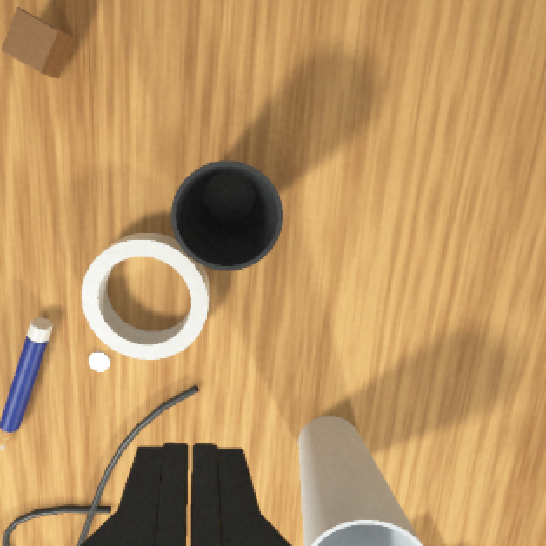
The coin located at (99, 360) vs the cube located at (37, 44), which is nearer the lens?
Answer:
the cube
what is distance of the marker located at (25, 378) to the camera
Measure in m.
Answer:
0.343 meters
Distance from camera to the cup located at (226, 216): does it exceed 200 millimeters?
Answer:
yes
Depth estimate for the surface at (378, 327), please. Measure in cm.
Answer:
37.3 centimeters
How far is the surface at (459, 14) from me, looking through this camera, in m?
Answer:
0.301 meters
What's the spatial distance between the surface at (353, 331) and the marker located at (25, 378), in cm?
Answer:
28.6 centimeters
